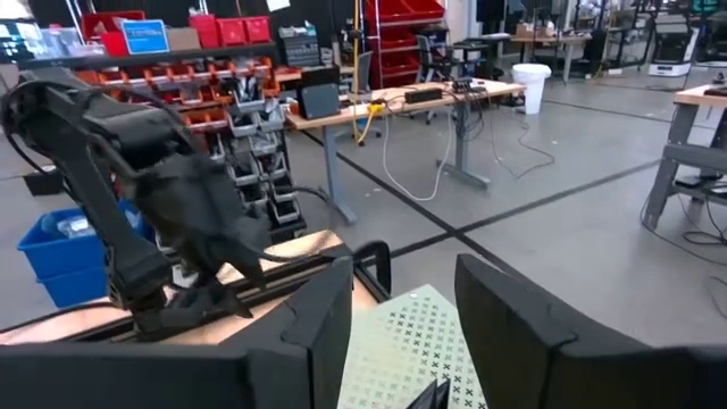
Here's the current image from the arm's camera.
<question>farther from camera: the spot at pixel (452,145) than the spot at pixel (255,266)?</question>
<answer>yes</answer>
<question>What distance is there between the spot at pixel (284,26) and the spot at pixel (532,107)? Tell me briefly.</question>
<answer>Around 3.26 metres, point to point.</answer>
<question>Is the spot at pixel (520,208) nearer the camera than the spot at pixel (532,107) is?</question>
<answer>yes</answer>
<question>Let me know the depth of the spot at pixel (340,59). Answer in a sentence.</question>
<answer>The depth is 4.75 metres.</answer>
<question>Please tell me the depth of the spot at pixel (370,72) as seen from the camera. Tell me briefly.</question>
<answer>About 4.85 metres.</answer>
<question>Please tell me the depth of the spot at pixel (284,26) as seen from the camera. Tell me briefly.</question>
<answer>Depth: 4.44 metres.</answer>
